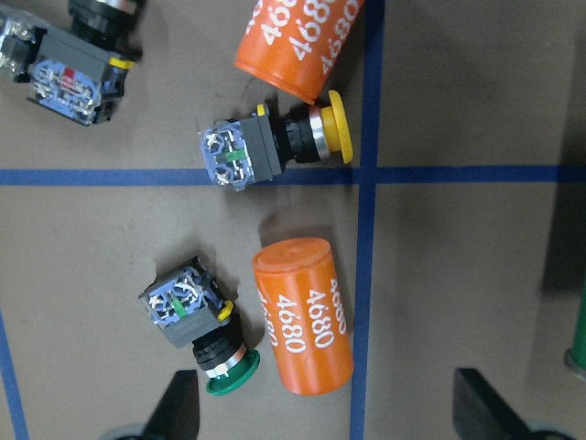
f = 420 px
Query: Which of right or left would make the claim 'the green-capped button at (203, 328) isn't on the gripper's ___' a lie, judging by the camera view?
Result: left
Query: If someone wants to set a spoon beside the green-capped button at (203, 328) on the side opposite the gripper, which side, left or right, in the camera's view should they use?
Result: left
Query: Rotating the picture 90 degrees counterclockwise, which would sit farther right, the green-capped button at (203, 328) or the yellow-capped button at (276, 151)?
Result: the green-capped button
